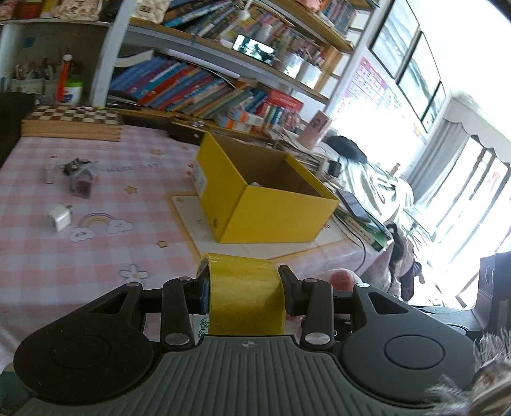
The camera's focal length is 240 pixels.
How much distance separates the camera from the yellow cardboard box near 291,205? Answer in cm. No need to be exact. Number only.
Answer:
41
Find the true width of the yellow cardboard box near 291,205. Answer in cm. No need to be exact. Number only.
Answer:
30
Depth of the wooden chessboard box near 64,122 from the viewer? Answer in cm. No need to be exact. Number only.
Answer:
42
